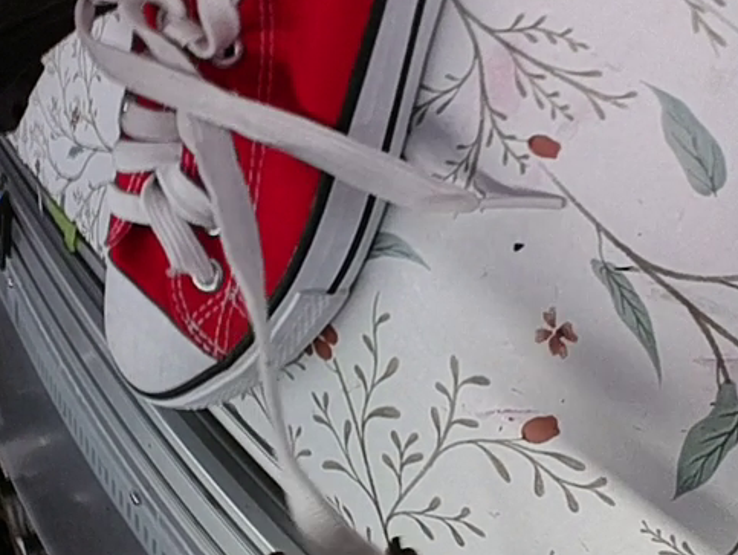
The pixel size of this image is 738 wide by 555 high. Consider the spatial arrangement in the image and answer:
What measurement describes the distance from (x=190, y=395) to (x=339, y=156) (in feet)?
0.313

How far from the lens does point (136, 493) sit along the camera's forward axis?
0.911ft

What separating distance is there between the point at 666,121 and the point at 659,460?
0.077 metres

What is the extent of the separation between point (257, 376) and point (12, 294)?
0.406m

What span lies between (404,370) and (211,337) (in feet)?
0.188

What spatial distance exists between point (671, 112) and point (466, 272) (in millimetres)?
65

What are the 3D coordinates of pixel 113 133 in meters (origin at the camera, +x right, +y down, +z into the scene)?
(-0.136, -0.079, 0.250)

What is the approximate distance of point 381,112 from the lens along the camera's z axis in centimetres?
12.4

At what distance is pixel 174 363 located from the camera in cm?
15.5

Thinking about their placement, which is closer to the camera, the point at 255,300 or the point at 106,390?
the point at 255,300

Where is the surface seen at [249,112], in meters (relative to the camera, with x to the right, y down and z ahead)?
(-0.028, -0.039, 0.116)

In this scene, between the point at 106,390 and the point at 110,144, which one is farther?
the point at 106,390

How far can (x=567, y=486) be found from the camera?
12.1 centimetres

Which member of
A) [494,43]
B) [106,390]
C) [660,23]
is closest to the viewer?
[660,23]

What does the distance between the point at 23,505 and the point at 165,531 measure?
0.566m

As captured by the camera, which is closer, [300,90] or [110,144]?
[300,90]

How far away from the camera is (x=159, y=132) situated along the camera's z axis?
0.136m

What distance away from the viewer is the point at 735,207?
91 millimetres

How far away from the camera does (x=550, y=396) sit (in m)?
0.123

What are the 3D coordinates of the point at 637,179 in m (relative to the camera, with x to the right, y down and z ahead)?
(0.060, -0.022, 0.104)

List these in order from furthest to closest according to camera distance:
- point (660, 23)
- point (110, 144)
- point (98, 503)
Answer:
point (98, 503) → point (110, 144) → point (660, 23)

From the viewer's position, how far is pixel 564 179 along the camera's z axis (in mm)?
115

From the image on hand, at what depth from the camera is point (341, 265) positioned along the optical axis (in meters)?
0.144
